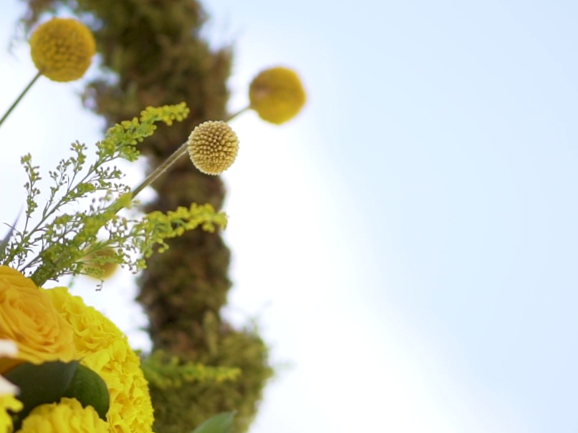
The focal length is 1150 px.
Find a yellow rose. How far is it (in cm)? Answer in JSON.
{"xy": [27, 319], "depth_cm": 52.9}
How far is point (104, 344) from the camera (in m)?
0.622
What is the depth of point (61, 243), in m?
0.591
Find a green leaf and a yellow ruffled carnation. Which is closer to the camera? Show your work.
Green leaf: at (40, 384), depth ≈ 54.8 cm
Yellow ruffled carnation: at (111, 368), depth ≈ 62.1 cm
Depths: 54.8 < 62.1
Answer: green leaf
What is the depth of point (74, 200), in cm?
60.1
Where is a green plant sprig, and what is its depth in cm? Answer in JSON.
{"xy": [101, 208], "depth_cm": 57.8}
